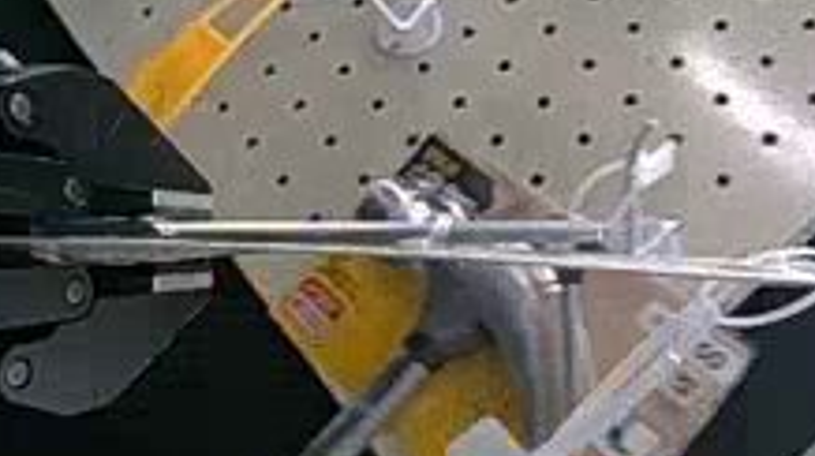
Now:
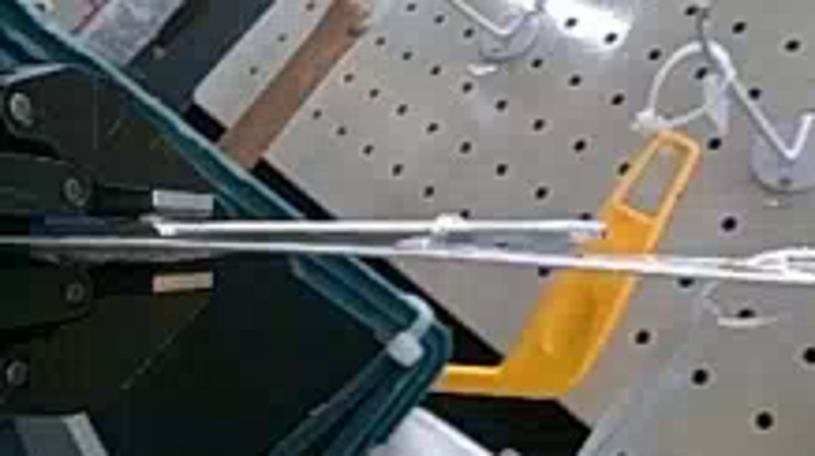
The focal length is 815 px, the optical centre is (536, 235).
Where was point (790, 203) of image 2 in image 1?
[391, 64]
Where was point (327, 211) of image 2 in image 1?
out of view
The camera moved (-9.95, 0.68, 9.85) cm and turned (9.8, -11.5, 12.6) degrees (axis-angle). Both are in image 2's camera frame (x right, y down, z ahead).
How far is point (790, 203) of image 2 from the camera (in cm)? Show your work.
In image 1: (391, 64)
Lens distortion: small
Without the rotation = (391, 64) rotated by (-9.8, 11.5, -12.6) degrees = (539, 224)
Shift in x = 539 - 790 = -251 px
Pixels from centre = 539 - 536 = 3 px
Depth = (focal length * move right - pixels from centre * move ahead) / shift = (815 * (-9.95) - 3 * 9.85) / (-251) = (-8109.25 - 29.55) / (-251) = -8138.8 / (-251) = 32.4 cm
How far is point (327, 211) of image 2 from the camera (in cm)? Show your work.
In image 1: out of view, so can't triangulate
Estimated depth: about 45.1 cm
